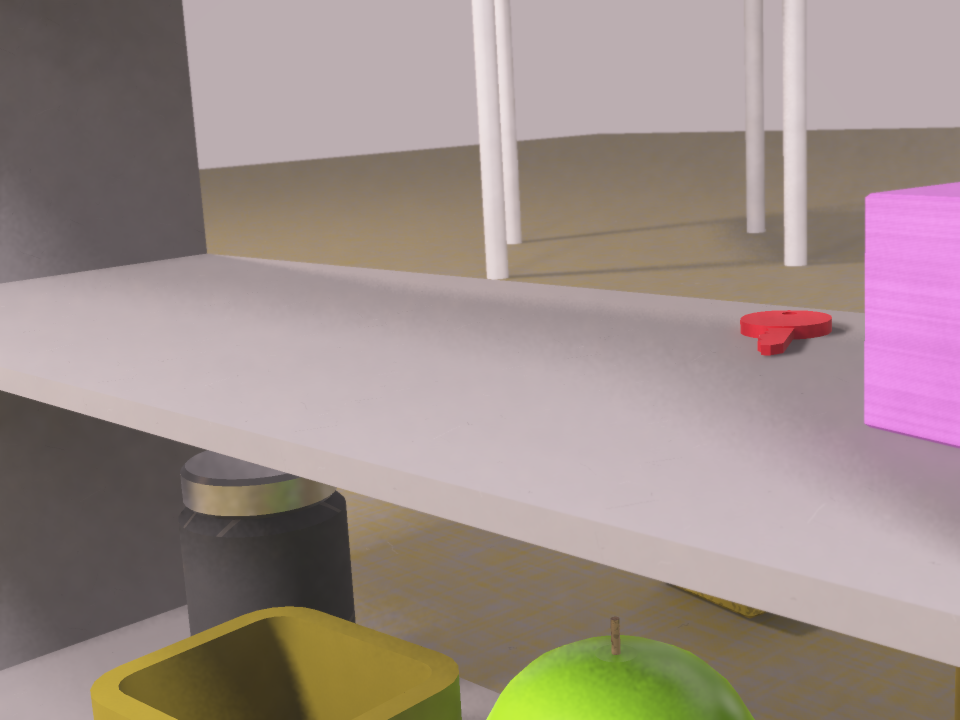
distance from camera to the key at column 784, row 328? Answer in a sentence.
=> The key at column 784, row 328 is at a depth of 32.5 centimetres.
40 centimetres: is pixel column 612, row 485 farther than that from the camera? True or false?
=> False
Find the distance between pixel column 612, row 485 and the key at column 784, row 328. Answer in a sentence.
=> The 3D distance between pixel column 612, row 485 and the key at column 784, row 328 comes to 12.6 centimetres.
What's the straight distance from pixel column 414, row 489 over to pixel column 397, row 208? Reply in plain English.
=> Straight-line distance, pixel column 414, row 489 to pixel column 397, row 208: 259.6 centimetres.
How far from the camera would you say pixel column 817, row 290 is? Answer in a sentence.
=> Pixel column 817, row 290 sits 142.9 centimetres from the camera.
